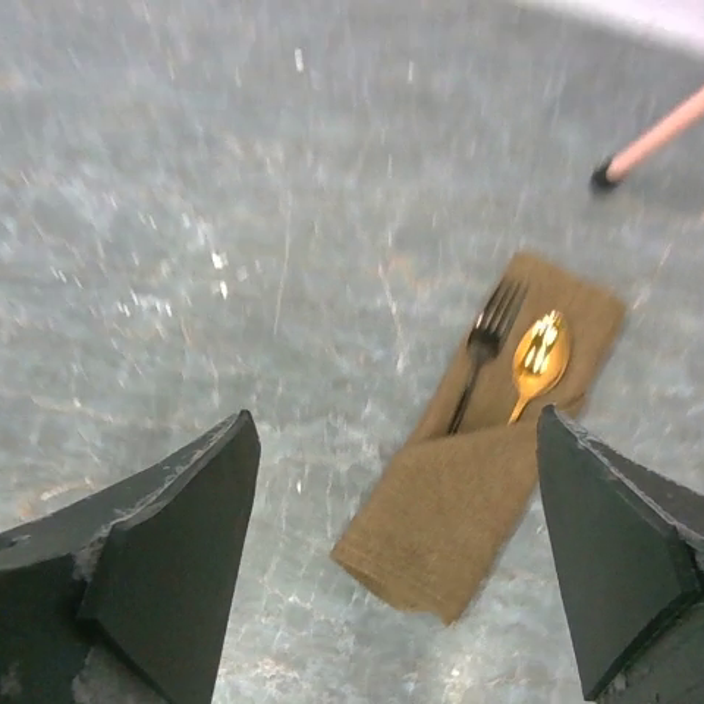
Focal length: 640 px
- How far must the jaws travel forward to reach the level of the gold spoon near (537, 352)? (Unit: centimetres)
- 18.6 centimetres
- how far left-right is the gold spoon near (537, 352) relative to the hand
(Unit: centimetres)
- right by 9.1 centimetres
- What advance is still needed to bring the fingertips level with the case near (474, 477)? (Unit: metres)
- 0.108 metres
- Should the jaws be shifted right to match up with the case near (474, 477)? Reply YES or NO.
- YES
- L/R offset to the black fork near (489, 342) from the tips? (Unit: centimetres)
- right by 6.0 centimetres
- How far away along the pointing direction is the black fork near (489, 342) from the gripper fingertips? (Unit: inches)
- 7.7 inches
